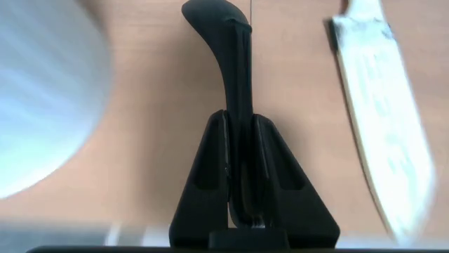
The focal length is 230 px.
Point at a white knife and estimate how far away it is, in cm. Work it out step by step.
Position in the image: (389, 131)
Edge pixels: (353, 129), (417, 111)
Size in the image = sqrt((417 - 353)**2 + (129 - 111)**2) = 66 px
Physical size ~ 5.8 cm
Depth = focal length * physical size / size in the image = 230 * 5.8 / 66 = 20.2 cm
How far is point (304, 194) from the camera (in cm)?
7.7
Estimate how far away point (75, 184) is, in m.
0.179
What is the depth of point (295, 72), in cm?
21.1
